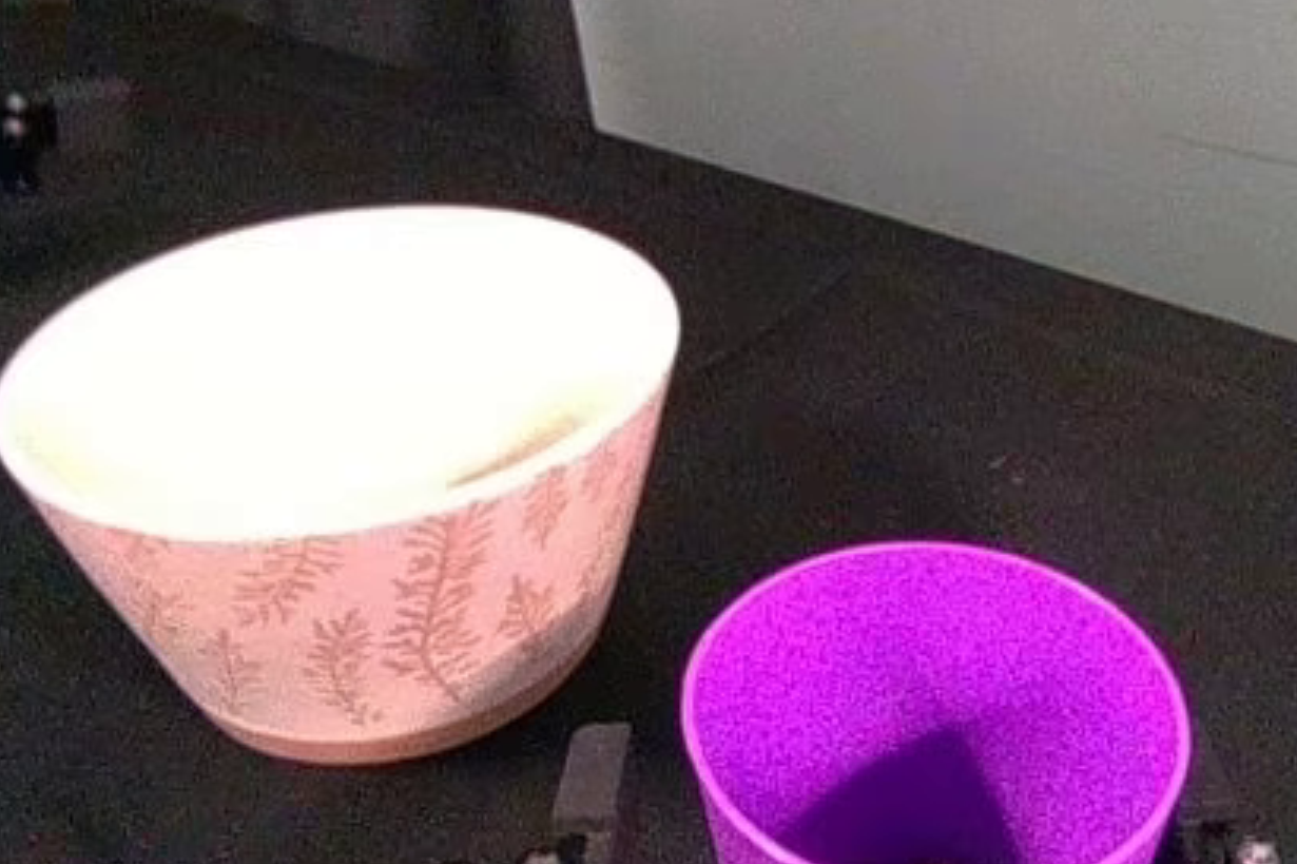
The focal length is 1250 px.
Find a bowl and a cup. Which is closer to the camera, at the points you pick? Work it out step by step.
Bowl: at (333, 444), depth ≈ 31.7 cm
Cup: at (909, 713), depth ≈ 16.3 cm
Comparison: 16.3 < 31.7
Closer: cup
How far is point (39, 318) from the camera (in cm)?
43.9
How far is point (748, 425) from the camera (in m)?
0.382
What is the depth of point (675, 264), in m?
0.468
